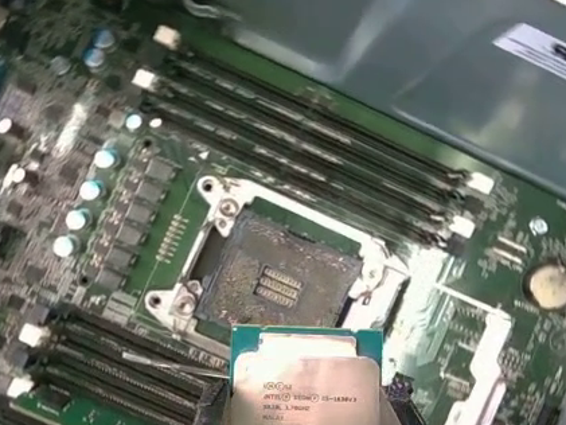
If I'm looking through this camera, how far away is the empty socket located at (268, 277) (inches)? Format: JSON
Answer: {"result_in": 9.4}
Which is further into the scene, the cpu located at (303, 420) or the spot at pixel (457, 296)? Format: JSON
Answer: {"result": "spot at pixel (457, 296)"}
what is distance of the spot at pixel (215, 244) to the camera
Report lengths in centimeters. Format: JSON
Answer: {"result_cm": 23.7}
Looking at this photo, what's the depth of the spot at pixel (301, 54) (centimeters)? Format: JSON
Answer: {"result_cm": 22.9}
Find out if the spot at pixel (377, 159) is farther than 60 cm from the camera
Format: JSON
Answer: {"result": false}
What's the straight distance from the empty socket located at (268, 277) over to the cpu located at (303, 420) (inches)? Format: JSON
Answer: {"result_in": 3.6}
